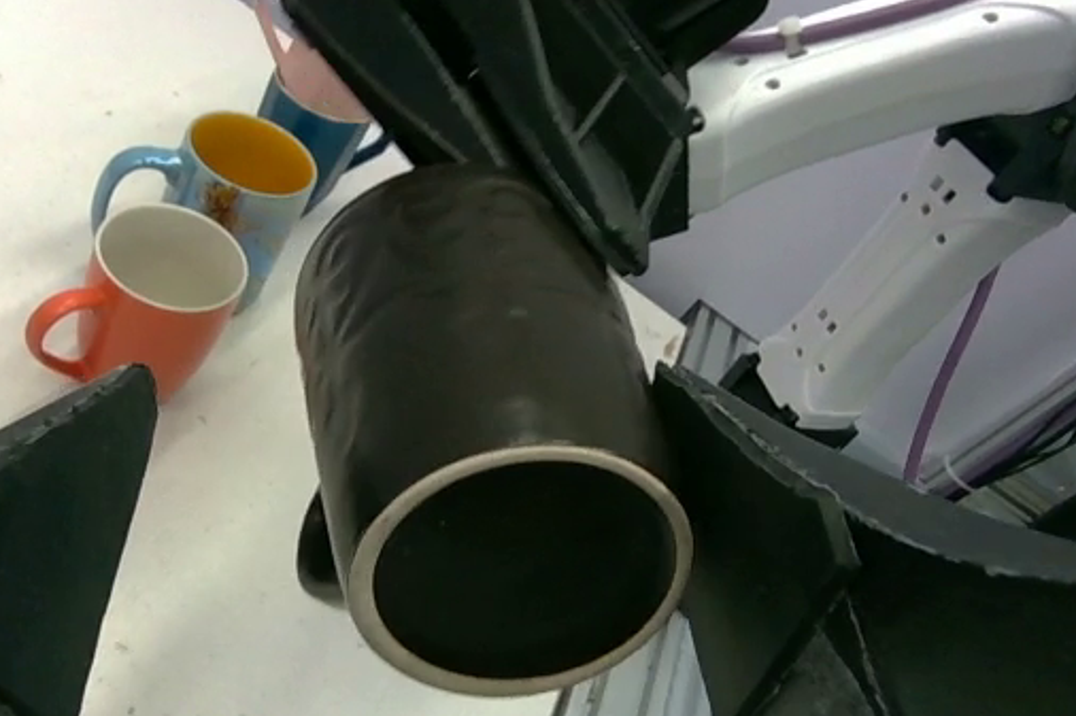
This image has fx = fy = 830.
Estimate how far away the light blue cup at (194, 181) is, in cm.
49.7
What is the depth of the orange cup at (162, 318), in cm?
45.1
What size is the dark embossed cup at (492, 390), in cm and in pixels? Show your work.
Actual size ≈ 9.0 cm
Edges: (490, 168), (495, 695)
Size in pixels = sqrt((495 - 490)^2 + (695 - 168)^2) = 527 px
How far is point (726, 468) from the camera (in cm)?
10.5
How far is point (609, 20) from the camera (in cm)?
21.8
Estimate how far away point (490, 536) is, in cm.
12.4
